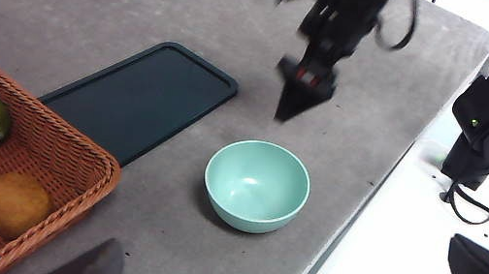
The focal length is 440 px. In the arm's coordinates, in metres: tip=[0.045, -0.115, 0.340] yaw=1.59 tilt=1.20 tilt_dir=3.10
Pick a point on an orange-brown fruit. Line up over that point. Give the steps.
Orange-brown fruit: pixel (14, 204)
Where the gripper would land: below the image
Offset right in the image ≈ -0.227 m
Offset up in the image ≈ 0.202 m
Image right, in the arm's axes = (cos(yaw), sin(yaw)) = (cos(1.59), sin(1.59)) = (-0.019, 1.000)
Image up, in the arm's axes = (-sin(yaw), cos(yaw)) = (-1.000, -0.019)
Move = offset right · image right + offset up · image up = -0.227 · (-0.019, 1.000) + 0.202 · (-1.000, -0.019) = (-0.198, -0.231) m
Target = tip + move = (0.045, -0.115) + (-0.198, -0.231) = (-0.153, -0.346) m
Length of the move = √((-0.198)² + (-0.231)²) = 0.304 m
Lined up already (within 0.02 m)? 0.304 ≥ 0.02, so no
